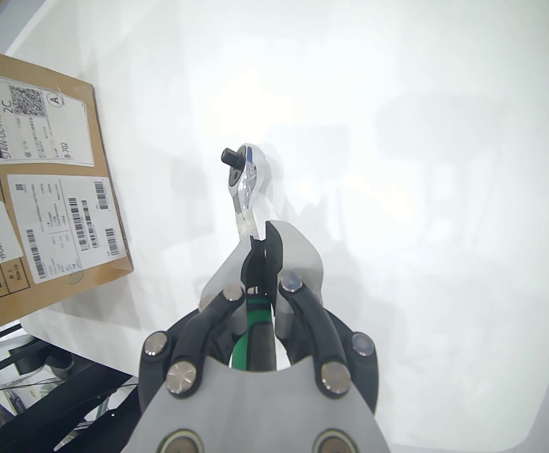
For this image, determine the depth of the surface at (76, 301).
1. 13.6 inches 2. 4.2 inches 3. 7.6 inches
1.

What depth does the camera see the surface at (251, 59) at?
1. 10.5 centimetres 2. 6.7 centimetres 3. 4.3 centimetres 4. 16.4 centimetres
4.

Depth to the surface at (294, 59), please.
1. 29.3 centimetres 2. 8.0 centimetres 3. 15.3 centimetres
3.

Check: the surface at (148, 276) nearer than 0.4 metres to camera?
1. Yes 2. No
1.

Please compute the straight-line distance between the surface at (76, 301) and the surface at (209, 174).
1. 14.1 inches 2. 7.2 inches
1.

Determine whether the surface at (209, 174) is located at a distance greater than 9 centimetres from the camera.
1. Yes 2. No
1.

